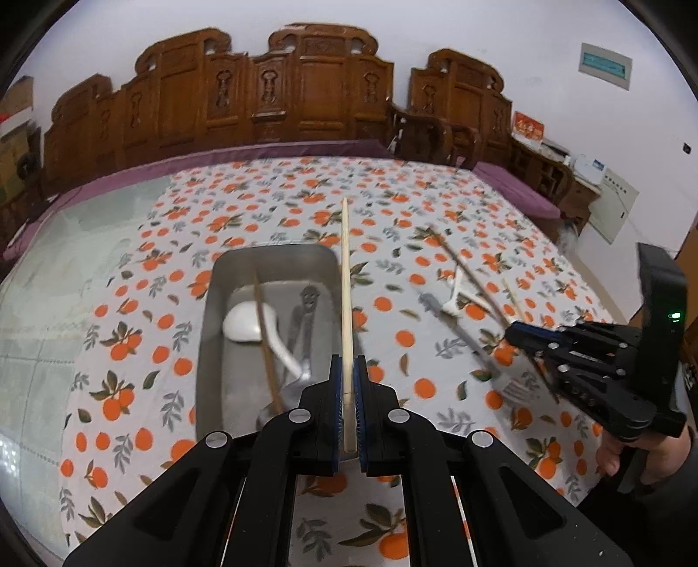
Guess how far the surface at (443,134) is from the lens. I need it in cm. A rough figure will do. Don't use digits.
Answer:
Seventy centimetres
How much distance separates the camera from the surface at (128,314)? I need it in cm. A rough figure will do. Don't use digits.
Answer:
Twenty-four centimetres
Kindly provide the distance between the surface at (443,134) and the surface at (321,154). I need it in cm. A rough figure will do. Don't use digits.
Answer:
Forty-nine centimetres
In this picture, how far from the camera is the surface at (552,278)? I need it in cm. A rough figure will do. Don't use digits.
Answer:
Thirty-eight centimetres
